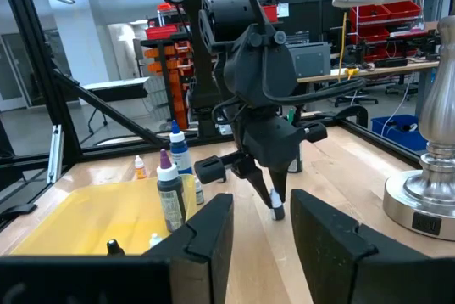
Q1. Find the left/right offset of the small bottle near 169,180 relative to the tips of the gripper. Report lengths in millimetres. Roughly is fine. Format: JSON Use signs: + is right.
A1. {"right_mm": -97}

